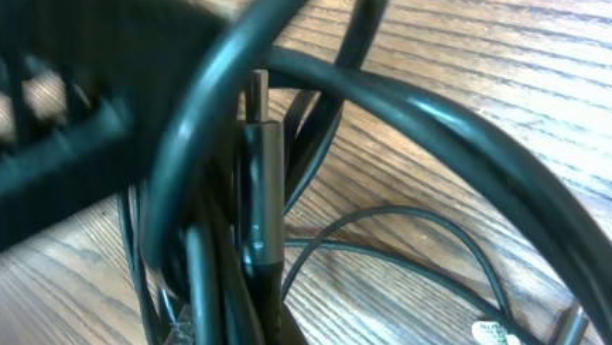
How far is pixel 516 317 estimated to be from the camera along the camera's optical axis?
177 millimetres

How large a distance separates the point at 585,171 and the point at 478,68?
0.181 ft

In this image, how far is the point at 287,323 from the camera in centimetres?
8.3

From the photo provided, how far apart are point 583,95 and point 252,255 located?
155mm

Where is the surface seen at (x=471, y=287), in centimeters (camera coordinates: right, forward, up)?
(6.3, 18.5, -4.4)

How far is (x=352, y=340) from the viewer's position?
0.669ft

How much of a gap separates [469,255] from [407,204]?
31 millimetres

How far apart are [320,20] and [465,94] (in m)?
0.082

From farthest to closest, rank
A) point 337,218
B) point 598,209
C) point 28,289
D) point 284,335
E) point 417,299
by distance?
point 28,289 → point 337,218 → point 417,299 → point 598,209 → point 284,335

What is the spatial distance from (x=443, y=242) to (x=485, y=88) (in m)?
0.064

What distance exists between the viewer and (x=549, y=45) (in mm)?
183

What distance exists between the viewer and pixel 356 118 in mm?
217

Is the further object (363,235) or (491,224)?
(363,235)

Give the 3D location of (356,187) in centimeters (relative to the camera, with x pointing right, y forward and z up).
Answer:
(2.2, 21.2, -0.7)

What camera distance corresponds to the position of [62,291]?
0.302 metres

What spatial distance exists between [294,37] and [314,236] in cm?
10.3

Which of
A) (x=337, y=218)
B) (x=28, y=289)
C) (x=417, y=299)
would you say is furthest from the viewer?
(x=28, y=289)

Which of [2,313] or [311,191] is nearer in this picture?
[311,191]

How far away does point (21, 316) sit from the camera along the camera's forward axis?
322 mm

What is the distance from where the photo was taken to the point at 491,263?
183mm

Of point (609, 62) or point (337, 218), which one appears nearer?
point (609, 62)

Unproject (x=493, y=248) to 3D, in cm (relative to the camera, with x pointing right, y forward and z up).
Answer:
(7.1, 18.3, -2.8)

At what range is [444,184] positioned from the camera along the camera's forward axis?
19.5 centimetres
